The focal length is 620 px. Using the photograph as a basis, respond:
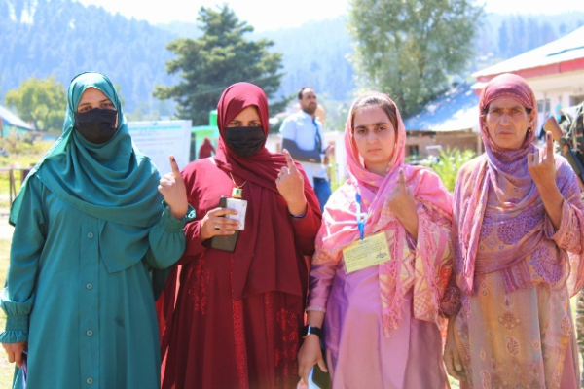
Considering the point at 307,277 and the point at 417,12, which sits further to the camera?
the point at 417,12

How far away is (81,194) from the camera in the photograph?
7.82 ft

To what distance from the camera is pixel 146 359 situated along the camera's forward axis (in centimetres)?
246

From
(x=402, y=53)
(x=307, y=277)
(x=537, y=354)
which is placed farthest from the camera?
(x=402, y=53)

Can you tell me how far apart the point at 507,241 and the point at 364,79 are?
31502mm

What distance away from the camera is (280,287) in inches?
98.0

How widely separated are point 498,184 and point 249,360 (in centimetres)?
121

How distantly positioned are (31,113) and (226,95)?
75408mm

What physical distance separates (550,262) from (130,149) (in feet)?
5.63

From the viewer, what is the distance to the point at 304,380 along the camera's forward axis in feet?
8.11

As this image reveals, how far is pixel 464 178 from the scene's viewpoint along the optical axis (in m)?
2.51

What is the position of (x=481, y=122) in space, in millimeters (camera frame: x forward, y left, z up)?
(2441, -750, 287)

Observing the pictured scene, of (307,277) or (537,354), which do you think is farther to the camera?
(307,277)

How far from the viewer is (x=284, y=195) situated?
2486 millimetres

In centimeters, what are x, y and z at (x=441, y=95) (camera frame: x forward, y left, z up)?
(3181, -771, 510)

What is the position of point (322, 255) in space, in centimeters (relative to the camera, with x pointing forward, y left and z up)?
(254, -13, -25)

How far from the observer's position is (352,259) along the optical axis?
243 centimetres

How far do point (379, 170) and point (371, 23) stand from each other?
31176 millimetres

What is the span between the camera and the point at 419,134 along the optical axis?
94.7ft

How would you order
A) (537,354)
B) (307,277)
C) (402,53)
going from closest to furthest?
(537,354)
(307,277)
(402,53)

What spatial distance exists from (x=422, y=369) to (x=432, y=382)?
0.22ft

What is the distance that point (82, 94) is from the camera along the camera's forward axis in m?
2.50
